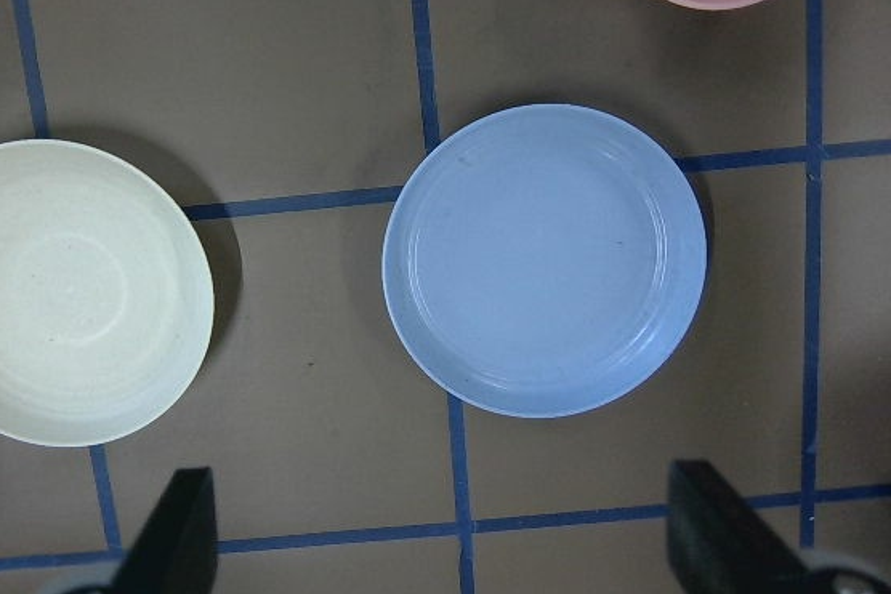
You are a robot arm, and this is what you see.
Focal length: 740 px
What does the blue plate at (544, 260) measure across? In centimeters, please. 20.2 cm
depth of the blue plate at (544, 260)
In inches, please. 19.0 in
